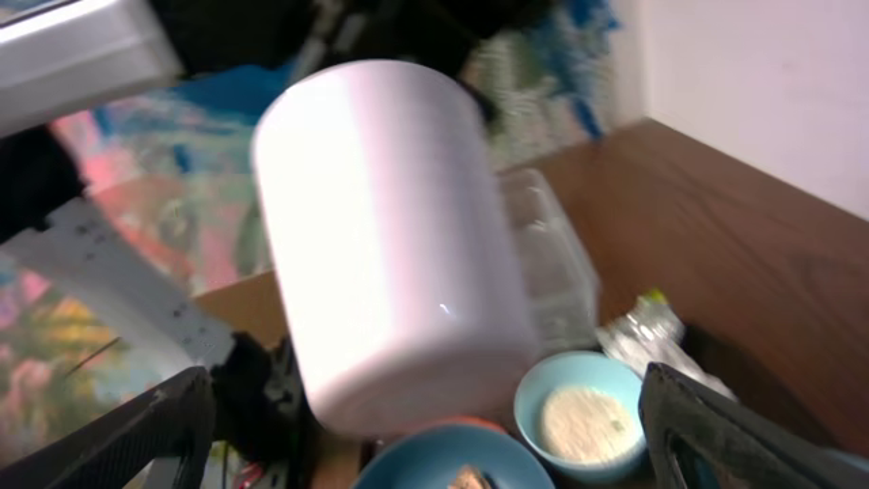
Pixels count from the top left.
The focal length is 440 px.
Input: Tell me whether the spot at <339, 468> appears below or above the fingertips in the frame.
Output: In the frame, the spot at <339, 468> is below the fingertips.
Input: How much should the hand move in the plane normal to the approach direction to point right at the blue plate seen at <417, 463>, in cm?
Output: Left by 1 centimetre, down by 30 centimetres.
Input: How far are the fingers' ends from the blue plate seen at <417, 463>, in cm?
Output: 37 centimetres.
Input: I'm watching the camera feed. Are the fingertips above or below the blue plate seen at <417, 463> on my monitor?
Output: The fingertips appear above the blue plate seen at <417, 463> in the shot.
